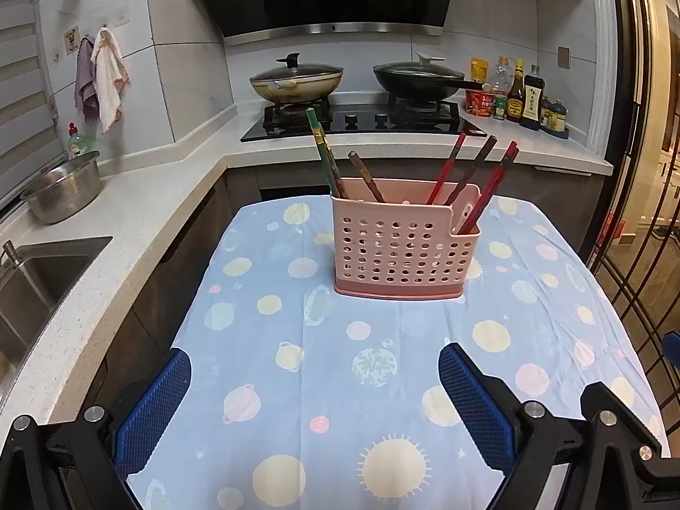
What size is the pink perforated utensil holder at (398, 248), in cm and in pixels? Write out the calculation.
Actual size ≈ 15.8 cm
Opposite edges: (403, 299), (406, 179)
Size in pixels = √((406 - 403)² + (299 - 179)²) = 120 px
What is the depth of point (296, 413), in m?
0.29
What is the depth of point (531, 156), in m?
0.69
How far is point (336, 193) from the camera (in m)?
0.34
